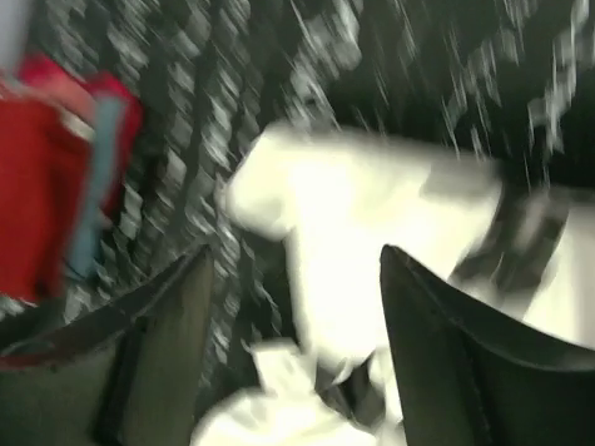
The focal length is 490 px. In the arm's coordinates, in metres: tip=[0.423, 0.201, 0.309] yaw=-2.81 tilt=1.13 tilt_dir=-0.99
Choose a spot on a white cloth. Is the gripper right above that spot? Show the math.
White cloth: at (274, 436)
Where the gripper would land: (465, 275)
Error right in the picture ≈ -0.186 m
Error up in the picture ≈ -0.147 m
Picture right, in the arm's axes = (cos(yaw), sin(yaw)) = (cos(-2.81), sin(-2.81)) = (-0.946, -0.326)
Picture up, in the arm's axes = (-sin(yaw), cos(yaw)) = (0.326, -0.946)
Move = error right · picture right + error up · picture up = -0.186 · (-0.946, -0.326) + (-0.147) · (0.326, -0.946) = (0.128, 0.200) m
Goal = tip + move = (0.423, 0.201) + (0.128, 0.200) = (0.551, 0.401) m
Distance to move = √(0.128² + 0.200²) = 0.237 m
Lined up (within 0.02 m)? 0.237 ≥ 0.02, so no
